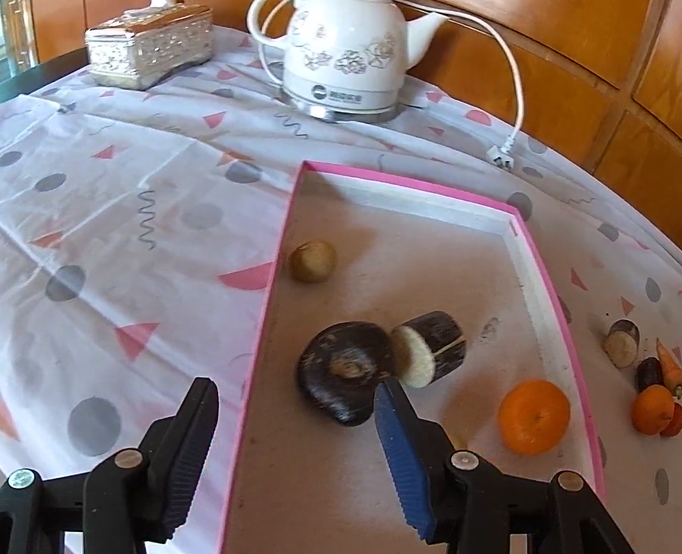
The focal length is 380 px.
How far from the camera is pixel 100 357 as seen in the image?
168mm

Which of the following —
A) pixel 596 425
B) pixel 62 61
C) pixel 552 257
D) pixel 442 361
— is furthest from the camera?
pixel 62 61

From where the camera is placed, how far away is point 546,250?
1.054 feet

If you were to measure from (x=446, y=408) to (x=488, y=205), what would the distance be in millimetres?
179

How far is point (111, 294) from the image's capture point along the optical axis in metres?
0.20

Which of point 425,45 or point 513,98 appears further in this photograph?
point 513,98

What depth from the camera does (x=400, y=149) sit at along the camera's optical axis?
1.183 feet

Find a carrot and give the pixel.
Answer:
(671, 366)

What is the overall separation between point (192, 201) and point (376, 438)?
0.21 m

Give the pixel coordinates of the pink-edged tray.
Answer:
[552,284]

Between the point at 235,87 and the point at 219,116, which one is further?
the point at 235,87

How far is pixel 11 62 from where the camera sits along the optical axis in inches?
56.75

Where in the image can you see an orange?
[535,416]

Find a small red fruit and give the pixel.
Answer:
(675, 419)

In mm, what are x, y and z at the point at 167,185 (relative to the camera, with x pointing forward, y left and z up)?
(277, 139, 76)

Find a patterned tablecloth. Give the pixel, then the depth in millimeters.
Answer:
(66, 204), 241 millimeters

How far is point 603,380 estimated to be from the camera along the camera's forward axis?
0.23 metres

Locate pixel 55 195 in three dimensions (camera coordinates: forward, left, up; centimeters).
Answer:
(24.7, 24.1, 7.3)

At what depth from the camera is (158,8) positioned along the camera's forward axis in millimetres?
394

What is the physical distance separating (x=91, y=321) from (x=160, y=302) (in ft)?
0.14

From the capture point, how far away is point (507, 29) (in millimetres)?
386

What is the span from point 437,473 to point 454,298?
0.18 meters

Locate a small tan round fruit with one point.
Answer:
(313, 261)
